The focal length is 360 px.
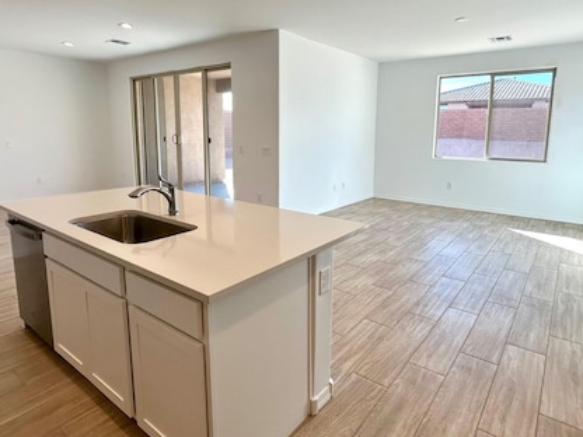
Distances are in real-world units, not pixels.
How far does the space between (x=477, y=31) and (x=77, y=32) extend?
5196mm

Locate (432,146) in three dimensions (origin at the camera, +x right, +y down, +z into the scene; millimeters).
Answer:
(2520, -1316, 6309)

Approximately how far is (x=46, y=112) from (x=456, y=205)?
752 cm

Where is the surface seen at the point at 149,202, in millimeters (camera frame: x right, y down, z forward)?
(-984, -129, 2552)

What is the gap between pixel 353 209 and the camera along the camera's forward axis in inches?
243

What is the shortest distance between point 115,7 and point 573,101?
6.04 m

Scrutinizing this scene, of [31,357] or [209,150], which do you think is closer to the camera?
[31,357]

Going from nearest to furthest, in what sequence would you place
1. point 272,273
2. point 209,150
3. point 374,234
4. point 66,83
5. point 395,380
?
point 272,273
point 395,380
point 374,234
point 209,150
point 66,83

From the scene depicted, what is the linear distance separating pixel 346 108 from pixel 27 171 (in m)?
5.71

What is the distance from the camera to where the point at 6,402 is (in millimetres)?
1977

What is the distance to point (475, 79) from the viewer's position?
5.76 m

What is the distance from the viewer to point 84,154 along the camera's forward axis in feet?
23.6

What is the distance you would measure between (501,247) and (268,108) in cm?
334

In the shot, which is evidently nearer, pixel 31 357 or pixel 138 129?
pixel 31 357

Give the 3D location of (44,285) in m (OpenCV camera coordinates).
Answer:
(-1.45, 0.37, 2.22)

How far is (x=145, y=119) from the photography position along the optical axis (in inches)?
268

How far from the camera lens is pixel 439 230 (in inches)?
197

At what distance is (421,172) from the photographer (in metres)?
6.53

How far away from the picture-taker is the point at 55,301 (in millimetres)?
2149

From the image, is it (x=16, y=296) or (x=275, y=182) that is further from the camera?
(x=275, y=182)

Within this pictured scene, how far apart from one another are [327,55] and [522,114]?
3.20 meters

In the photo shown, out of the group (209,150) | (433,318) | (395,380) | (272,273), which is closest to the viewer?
(272,273)

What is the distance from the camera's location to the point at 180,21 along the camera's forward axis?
13.4 ft
